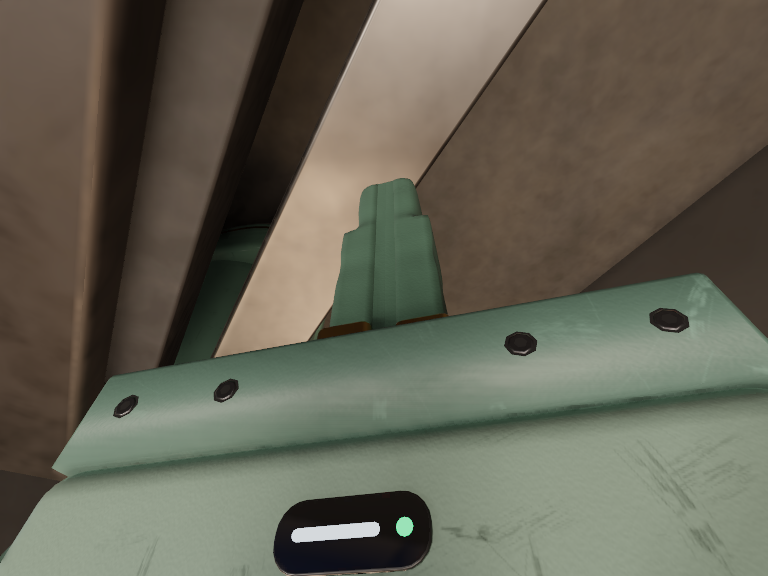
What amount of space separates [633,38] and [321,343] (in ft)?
3.339

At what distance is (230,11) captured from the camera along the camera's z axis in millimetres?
184

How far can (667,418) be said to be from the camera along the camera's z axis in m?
0.045

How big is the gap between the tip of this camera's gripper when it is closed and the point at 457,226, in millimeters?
967

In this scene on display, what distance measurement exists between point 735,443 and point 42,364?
387mm

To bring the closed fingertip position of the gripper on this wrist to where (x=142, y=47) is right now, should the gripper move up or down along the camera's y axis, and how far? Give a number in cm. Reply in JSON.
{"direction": "up", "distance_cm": 7.4}

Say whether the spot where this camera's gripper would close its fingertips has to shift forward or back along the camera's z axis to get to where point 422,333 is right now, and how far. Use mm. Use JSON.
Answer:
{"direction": "back", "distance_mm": 83}

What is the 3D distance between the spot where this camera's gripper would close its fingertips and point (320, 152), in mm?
67

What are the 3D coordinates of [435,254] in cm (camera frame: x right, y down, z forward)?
(1.5, -1.0, 11.1)

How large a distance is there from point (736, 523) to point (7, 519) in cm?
154.2

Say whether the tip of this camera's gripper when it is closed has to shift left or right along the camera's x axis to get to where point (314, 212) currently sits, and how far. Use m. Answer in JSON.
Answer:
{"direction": "left", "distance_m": 0.042}

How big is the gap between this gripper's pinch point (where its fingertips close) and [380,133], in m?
0.057

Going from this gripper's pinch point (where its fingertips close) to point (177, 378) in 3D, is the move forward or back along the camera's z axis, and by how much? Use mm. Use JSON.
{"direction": "back", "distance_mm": 76}

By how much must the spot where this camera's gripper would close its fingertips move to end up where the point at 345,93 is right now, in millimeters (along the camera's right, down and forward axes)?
(-21, -56, 26)

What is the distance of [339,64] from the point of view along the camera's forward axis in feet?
2.683

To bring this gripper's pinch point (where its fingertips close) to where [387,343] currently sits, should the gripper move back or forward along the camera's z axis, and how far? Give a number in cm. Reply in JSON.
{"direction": "back", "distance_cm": 8.3}

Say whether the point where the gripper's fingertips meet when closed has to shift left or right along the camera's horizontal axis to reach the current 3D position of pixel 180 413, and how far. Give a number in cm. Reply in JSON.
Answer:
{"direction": "left", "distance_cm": 3.8}

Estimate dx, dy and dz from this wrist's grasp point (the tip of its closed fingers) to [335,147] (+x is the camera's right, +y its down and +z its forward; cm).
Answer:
(-2.7, -3.7, 4.2)

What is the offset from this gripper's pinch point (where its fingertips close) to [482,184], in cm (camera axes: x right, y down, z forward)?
(25.2, -23.6, 84.9)

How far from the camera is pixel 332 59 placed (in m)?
0.812
